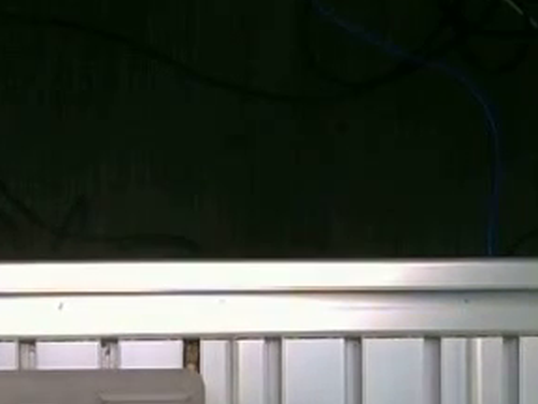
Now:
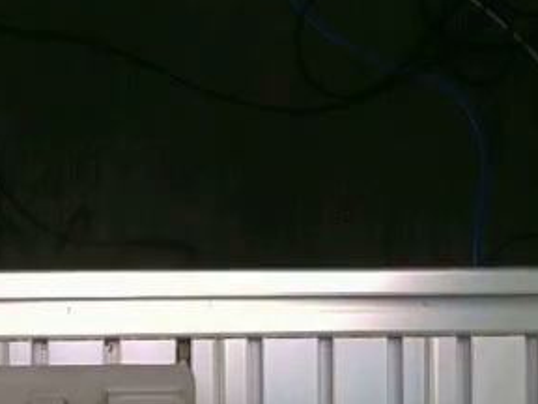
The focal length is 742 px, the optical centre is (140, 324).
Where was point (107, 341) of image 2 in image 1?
[104, 342]
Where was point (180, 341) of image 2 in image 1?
[187, 342]
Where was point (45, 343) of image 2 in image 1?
[33, 344]
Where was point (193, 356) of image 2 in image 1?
[202, 359]
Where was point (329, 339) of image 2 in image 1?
[357, 340]
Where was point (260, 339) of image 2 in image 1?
[279, 340]
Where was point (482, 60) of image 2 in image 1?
[497, 47]
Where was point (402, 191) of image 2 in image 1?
[413, 184]
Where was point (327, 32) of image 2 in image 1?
[336, 18]
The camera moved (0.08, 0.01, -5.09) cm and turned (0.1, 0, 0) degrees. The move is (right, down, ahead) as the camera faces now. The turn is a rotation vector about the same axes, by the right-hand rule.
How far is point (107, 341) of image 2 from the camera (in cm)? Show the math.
Match in image 1: (104, 342)
Lens distortion: small
Corrected for the turn = (104, 342) rotated by (-0.1, 0, 0) degrees = (104, 343)
Disparity in x = 104 - 107 = -3 px, too small to triangulate
Estimated depth ≈ 40.7 cm
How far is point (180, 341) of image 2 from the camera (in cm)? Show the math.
Match in image 1: (187, 342)
Lens distortion: small
Corrected for the turn = (187, 342) rotated by (-0.1, 0, 0) degrees = (187, 343)
Disparity in x = 187 - 180 = 7 px, too small to triangulate
Estimated depth ≈ 41.0 cm
